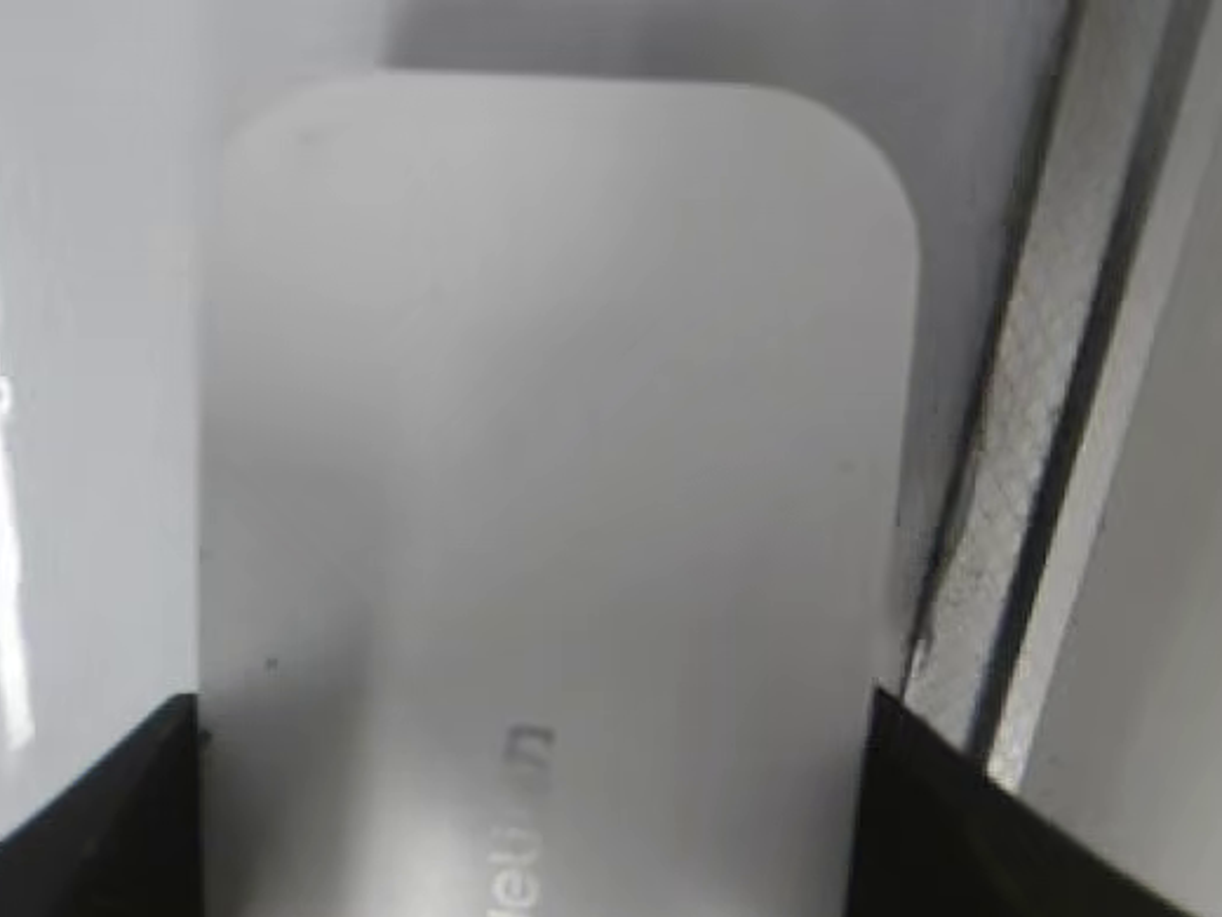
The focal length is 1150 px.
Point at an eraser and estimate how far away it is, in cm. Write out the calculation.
Position in the image: (536, 612)
Edges: (202, 598), (881, 606)
Size in pixels = √((881 − 202)² + (606 − 598)²) = 679 px
Real size ≈ 5.9 cm
Distance from the camera = focal length × real size / size in pixels = 1150 × 5.9 / 679 = 10.0 cm
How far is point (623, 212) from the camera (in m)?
0.09
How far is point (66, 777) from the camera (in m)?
0.19
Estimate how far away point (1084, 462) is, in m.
0.14
